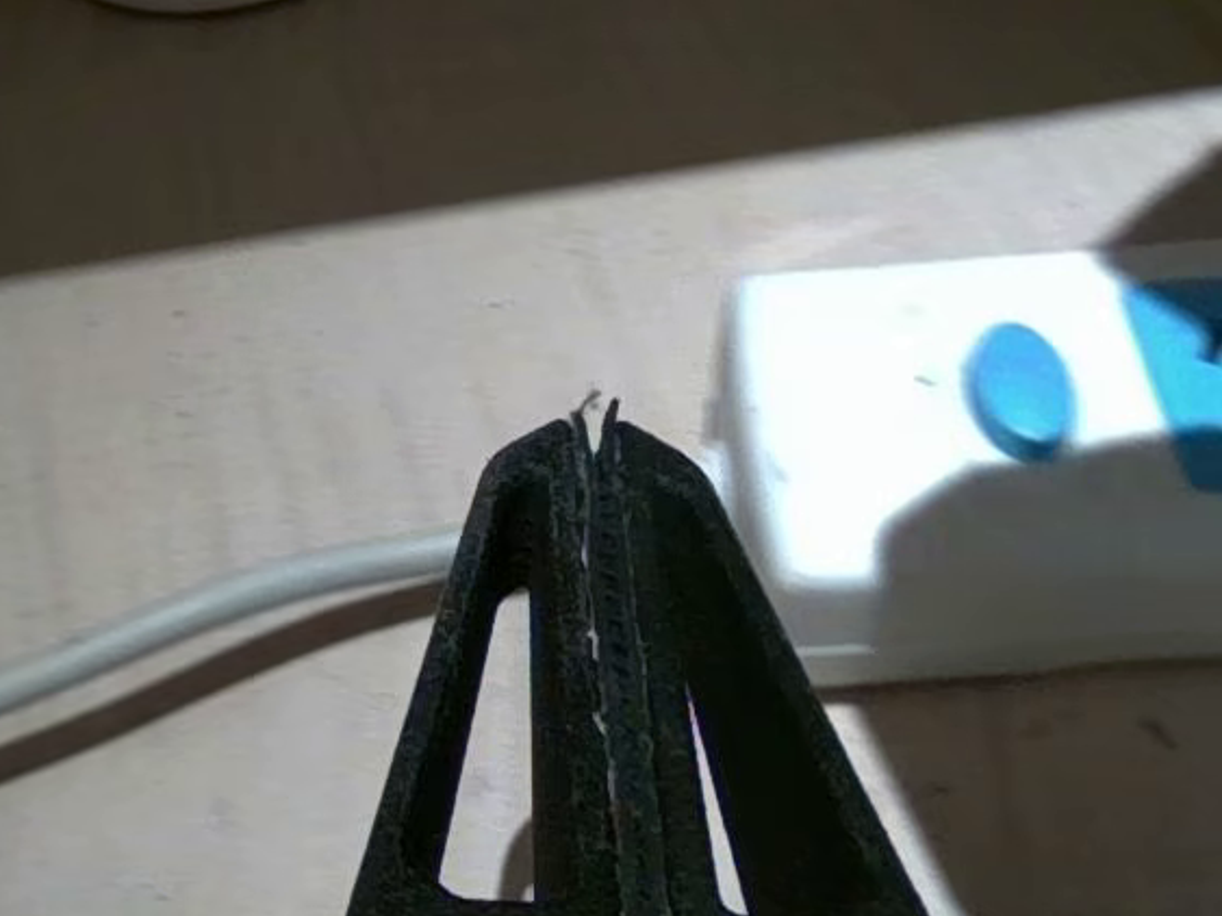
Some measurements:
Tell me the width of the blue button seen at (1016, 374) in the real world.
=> Probably around 1.3 cm.
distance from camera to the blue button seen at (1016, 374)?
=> Roughly 17.4 cm from the viewpoint.
